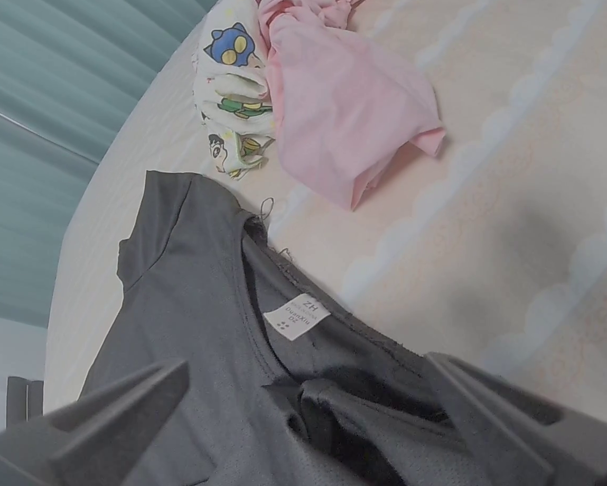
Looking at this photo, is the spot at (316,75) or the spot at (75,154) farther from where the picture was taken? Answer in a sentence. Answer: The more distant is the spot at (75,154).
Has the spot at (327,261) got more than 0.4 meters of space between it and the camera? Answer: No
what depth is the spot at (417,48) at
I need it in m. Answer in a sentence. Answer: It's roughly 0.169 meters from the lens.
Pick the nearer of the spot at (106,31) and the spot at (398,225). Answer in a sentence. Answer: It's the spot at (398,225).
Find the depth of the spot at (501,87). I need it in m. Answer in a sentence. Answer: It's roughly 0.124 meters from the lens.
